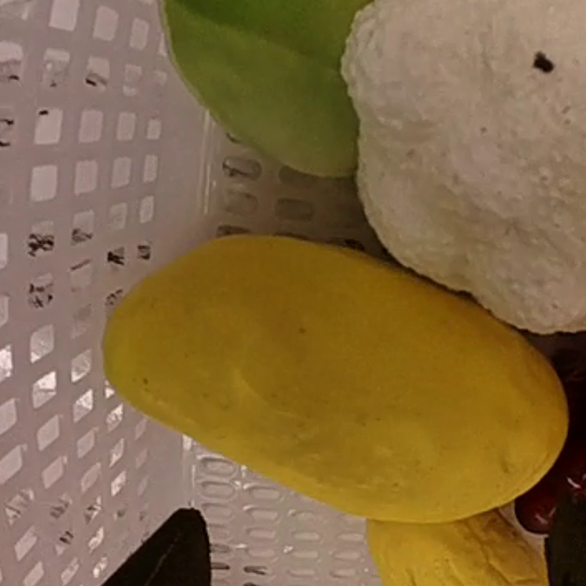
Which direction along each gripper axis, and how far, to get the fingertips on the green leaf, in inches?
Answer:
left by 0.9 / up by 3.0 / forward by 2.0
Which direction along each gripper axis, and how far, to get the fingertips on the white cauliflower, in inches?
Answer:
right by 1.3 / up by 2.8 / forward by 1.2
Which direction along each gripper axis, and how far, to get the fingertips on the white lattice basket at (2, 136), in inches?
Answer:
left by 2.3 / up by 2.8 / forward by 0.6
